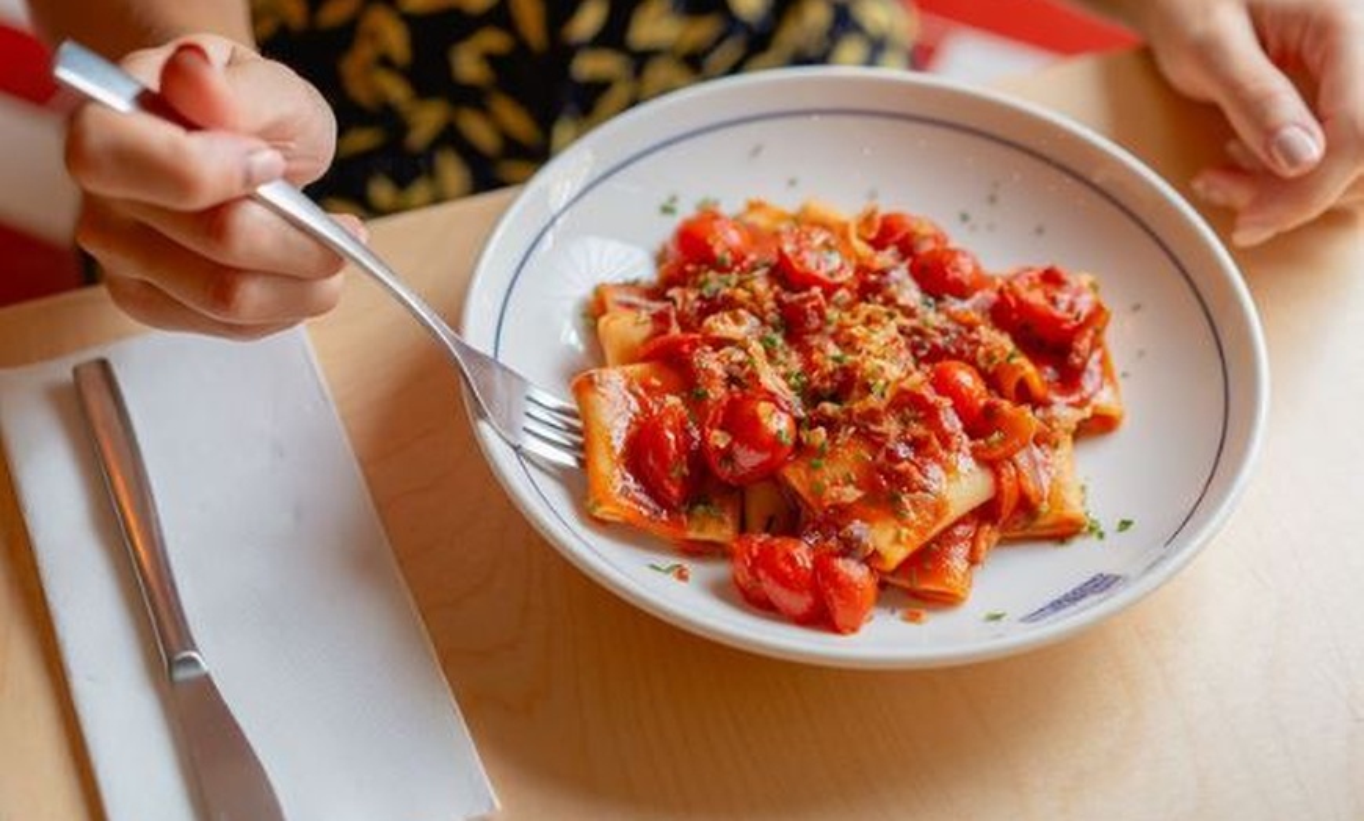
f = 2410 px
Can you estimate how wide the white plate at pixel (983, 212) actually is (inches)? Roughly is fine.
around 10 inches

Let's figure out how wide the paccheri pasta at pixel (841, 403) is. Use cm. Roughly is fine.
around 17 centimetres

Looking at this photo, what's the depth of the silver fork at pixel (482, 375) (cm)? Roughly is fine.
around 73 centimetres

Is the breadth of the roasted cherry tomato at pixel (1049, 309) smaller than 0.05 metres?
yes

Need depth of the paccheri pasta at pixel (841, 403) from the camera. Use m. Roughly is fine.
around 0.74 metres

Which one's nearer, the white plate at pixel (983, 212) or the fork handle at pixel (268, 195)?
the fork handle

